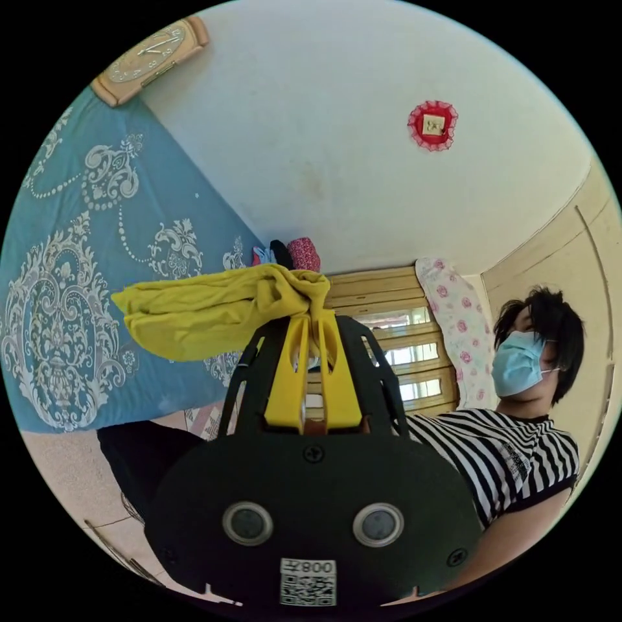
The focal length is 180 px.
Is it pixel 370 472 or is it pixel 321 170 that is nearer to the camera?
pixel 370 472

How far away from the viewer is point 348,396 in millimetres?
69

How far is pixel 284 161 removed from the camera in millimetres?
741

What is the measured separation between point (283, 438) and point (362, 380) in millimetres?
41

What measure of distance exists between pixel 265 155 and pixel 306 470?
110.2cm

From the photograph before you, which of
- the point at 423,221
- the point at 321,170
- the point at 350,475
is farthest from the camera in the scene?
the point at 423,221

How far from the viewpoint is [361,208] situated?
3.594 ft

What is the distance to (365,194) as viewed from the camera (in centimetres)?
97.5

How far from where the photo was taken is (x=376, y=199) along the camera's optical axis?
1017mm

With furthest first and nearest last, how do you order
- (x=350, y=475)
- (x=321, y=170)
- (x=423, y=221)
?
(x=423, y=221), (x=321, y=170), (x=350, y=475)

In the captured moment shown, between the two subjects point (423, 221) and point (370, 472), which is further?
point (423, 221)

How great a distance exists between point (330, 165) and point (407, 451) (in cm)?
112.9

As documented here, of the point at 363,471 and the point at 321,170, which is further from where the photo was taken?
the point at 321,170

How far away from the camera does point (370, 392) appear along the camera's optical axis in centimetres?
7.0

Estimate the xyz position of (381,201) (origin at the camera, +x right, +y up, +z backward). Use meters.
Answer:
(0.460, 0.766, -1.032)

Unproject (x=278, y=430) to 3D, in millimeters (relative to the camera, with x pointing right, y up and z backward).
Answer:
(-13, -44, -61)

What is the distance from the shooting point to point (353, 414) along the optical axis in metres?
0.062

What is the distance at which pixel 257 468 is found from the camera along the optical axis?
0.137 ft

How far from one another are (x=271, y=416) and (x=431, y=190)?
4.675ft

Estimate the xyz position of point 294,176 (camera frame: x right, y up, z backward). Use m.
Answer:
(-0.103, 0.784, -0.845)

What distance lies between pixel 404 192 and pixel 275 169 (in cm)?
80.9

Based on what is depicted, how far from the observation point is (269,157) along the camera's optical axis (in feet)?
2.304

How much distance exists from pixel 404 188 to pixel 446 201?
370 mm
